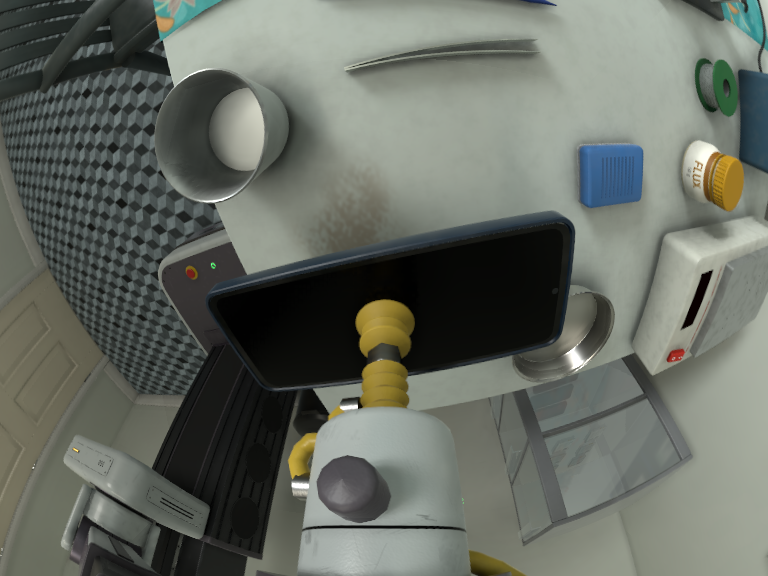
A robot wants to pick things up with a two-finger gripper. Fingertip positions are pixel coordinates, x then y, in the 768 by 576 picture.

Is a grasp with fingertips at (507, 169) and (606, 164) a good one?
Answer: No

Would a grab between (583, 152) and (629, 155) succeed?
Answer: No

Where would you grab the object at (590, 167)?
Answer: [[606, 128], [606, 213]]

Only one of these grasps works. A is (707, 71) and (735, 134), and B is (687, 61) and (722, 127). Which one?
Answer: B

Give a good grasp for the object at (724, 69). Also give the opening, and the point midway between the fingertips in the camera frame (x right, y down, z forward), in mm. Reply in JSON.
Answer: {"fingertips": [[705, 47], [714, 123]], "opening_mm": 75, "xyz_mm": [298, -184, 93]}

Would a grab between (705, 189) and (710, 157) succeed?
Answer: No

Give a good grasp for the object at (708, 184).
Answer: [[699, 212], [713, 134]]

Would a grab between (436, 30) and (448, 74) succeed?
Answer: Yes

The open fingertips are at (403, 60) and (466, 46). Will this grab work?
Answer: No

